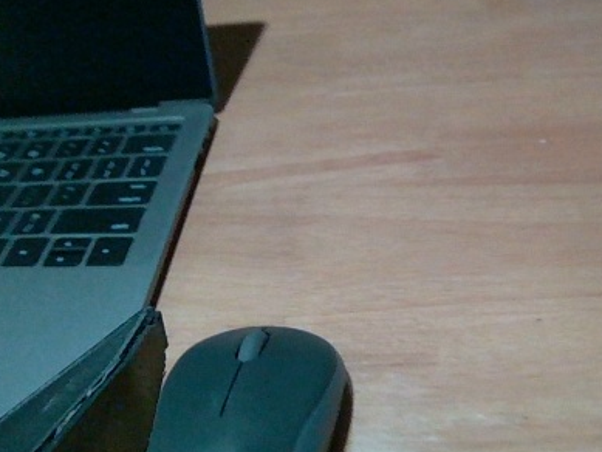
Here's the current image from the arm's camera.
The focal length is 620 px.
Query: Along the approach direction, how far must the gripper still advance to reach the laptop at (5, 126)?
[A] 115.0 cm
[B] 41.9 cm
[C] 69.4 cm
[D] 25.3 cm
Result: D
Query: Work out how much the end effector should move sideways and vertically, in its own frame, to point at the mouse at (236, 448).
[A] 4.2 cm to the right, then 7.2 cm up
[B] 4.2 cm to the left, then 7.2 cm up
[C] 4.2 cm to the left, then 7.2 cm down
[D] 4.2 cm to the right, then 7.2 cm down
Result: C
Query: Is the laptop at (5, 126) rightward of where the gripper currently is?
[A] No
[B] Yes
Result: A
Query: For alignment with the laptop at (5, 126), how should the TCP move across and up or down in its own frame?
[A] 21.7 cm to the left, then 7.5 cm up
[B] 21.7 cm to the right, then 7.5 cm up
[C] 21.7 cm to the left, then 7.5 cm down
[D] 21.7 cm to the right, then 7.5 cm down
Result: C
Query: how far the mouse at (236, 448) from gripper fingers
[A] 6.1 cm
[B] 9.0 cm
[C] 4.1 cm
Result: B
